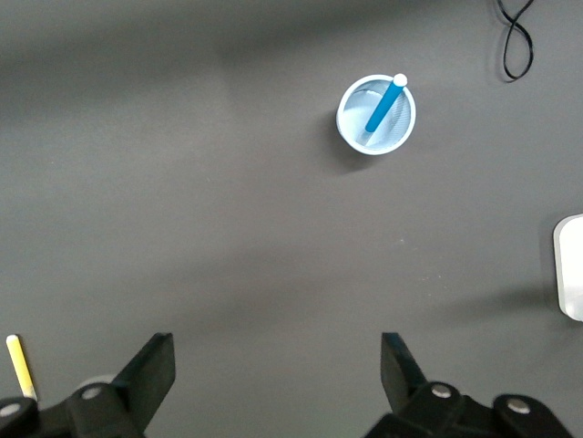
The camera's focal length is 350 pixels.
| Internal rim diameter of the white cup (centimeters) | 8.2 cm |
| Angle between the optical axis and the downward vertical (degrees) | 12 degrees |
